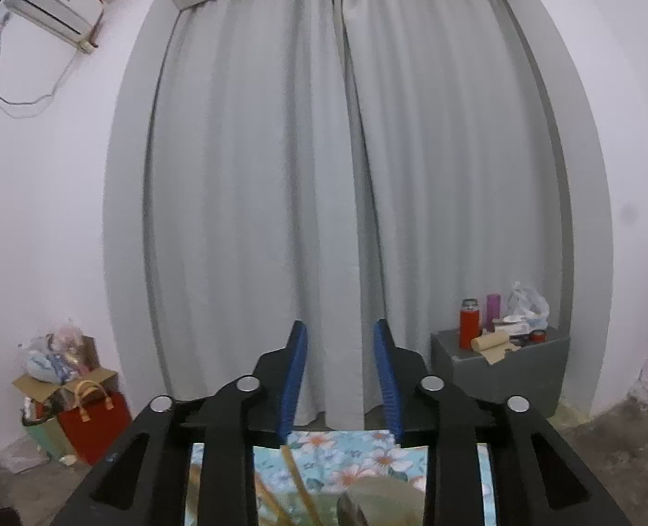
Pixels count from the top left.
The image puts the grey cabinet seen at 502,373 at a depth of eight hundred thirty-eight millimetres.
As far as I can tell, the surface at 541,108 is nine hundred seventy-four millimetres from the camera.
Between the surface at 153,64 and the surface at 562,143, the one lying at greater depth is the surface at 153,64.
